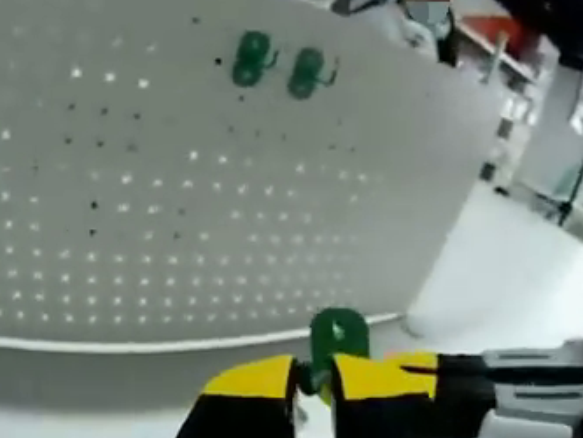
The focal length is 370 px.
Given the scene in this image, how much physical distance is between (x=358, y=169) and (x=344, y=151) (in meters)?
0.031

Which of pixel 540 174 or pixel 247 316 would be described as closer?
pixel 247 316

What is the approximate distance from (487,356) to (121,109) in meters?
0.276

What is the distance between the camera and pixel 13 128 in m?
0.212

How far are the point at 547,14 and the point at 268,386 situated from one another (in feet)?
15.927

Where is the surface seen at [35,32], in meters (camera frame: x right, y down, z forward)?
(-0.178, -0.121, 0.186)

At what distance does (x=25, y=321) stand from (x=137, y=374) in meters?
0.129

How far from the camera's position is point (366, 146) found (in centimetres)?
36.5

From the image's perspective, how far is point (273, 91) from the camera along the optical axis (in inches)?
11.47

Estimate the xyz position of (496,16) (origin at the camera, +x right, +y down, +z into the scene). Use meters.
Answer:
(2.331, -2.254, 3.305)

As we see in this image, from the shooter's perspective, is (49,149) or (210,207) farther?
(210,207)

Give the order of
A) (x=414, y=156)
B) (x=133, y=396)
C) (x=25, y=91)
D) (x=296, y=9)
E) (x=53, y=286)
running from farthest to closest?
(x=414, y=156)
(x=133, y=396)
(x=53, y=286)
(x=296, y=9)
(x=25, y=91)

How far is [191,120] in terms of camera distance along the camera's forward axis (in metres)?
0.274

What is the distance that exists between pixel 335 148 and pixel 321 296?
0.199 metres

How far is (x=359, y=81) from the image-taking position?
32.1 centimetres

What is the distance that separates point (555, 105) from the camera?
4121 millimetres

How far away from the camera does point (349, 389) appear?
0.085m

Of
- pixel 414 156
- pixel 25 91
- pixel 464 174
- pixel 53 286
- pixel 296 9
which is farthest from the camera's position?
pixel 464 174

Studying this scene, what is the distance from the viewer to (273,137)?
315 millimetres

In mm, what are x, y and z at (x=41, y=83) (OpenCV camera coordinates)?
(-179, -90, 207)

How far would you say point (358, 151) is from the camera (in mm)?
363

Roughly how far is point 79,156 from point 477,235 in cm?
109.8

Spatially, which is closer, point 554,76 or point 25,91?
point 25,91
